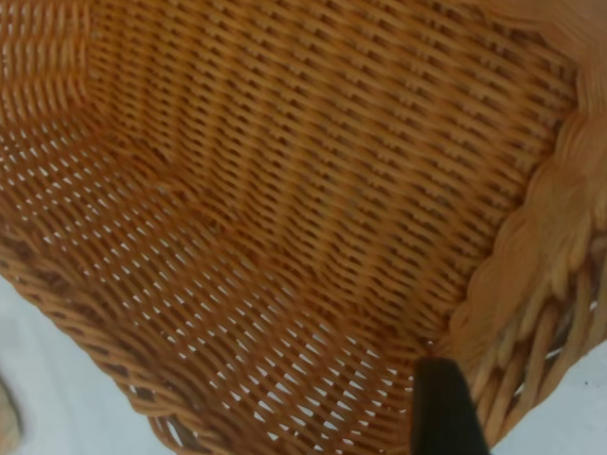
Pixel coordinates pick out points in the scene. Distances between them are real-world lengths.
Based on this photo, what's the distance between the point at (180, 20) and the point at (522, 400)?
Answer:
21.8 centimeters
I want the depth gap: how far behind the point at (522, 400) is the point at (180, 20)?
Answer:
14.3 centimeters
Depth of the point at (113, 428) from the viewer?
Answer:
39.6 centimeters
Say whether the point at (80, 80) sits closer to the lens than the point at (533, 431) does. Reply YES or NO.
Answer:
NO
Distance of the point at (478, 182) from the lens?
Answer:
22.4 centimeters
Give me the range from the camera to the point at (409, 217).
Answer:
24.4 centimeters
